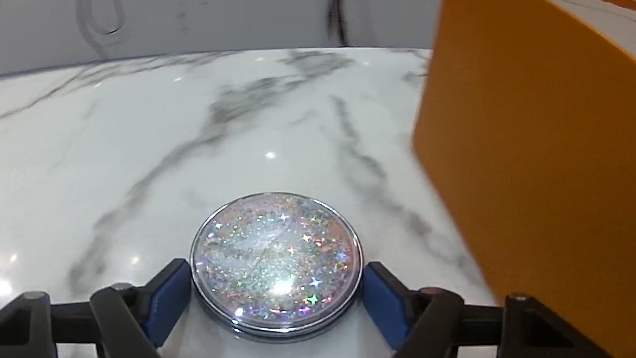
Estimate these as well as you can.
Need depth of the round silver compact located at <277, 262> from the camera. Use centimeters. Roughly 13.2 centimeters.
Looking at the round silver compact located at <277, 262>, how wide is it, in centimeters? Looks like 5.7 centimeters.
